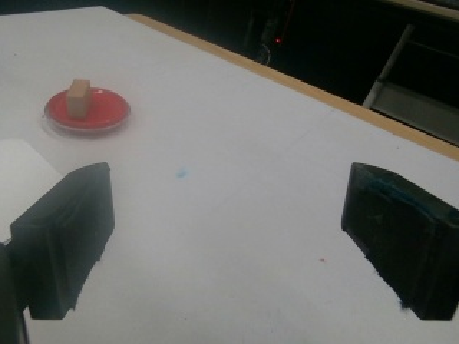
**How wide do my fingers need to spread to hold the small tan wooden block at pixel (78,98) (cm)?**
2.1cm

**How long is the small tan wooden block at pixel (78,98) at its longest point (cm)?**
3.8cm

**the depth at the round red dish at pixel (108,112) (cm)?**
30.6cm

